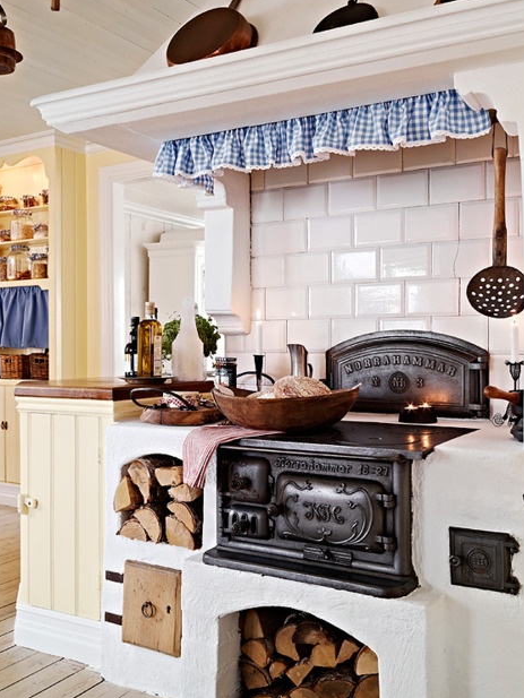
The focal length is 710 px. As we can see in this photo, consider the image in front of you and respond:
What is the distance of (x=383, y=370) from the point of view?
2.50 metres

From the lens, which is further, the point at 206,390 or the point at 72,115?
the point at 206,390

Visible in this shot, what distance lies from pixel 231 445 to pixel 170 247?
446 centimetres

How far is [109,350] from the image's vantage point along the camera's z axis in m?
4.72

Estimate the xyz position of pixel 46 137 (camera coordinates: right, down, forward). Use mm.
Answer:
(-1423, -1401, 4692)

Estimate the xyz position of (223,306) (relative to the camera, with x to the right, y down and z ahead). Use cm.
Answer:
(-15, -16, 272)

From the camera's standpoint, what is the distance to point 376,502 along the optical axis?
1732 millimetres

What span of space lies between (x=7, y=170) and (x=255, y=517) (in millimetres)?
4370

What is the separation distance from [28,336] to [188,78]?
3.27 m

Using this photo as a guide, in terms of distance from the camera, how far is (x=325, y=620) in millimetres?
1844

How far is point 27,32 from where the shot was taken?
330 cm

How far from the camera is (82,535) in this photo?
8.20ft

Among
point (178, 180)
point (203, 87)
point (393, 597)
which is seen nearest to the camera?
point (393, 597)

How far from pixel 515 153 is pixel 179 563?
1.70m

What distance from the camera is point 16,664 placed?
2441mm

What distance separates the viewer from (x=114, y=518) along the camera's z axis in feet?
7.66

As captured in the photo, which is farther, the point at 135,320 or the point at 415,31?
the point at 135,320

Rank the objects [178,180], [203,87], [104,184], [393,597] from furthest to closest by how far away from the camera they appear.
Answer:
1. [104,184]
2. [178,180]
3. [203,87]
4. [393,597]

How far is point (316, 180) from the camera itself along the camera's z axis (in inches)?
105

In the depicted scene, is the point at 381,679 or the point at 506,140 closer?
the point at 381,679

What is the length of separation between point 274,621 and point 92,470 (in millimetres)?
834

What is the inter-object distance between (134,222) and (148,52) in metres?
2.79

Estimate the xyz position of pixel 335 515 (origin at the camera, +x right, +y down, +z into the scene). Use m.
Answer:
(0.19, 0.42, 1.79)
